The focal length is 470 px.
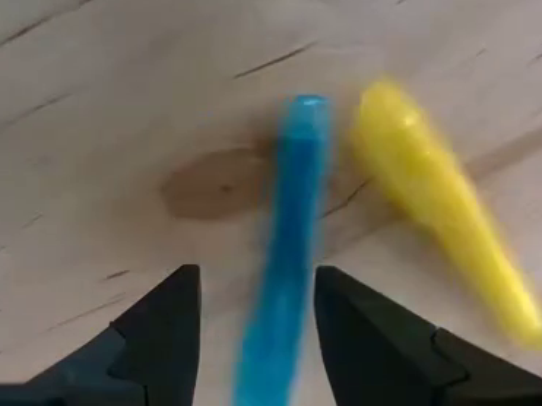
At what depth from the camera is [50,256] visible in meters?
0.106

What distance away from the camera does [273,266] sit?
118 millimetres

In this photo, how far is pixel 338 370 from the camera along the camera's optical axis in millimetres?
92

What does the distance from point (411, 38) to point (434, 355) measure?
0.068 m

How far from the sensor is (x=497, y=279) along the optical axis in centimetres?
12.9

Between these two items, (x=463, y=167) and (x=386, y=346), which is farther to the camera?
(x=463, y=167)

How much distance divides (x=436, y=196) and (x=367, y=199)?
1.6 cm

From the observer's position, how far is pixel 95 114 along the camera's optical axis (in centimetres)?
9.8

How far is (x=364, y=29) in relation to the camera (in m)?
0.102

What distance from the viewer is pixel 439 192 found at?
0.117m

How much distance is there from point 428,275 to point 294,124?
0.180ft

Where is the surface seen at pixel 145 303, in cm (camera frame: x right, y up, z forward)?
(-2.2, -1.8, 8.1)

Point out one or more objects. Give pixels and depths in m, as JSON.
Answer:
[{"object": "yellow marker", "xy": [446, 205], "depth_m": 0.119}, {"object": "blue marker", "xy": [279, 263], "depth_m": 0.117}]

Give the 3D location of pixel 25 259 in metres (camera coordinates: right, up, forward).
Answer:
(-0.058, -0.013, 0.105)

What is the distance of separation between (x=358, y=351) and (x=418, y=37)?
0.067 meters

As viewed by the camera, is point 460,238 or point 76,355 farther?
point 460,238

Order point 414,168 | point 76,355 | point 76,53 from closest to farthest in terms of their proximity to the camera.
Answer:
point 76,355
point 76,53
point 414,168

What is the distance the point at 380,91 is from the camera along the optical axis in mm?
107
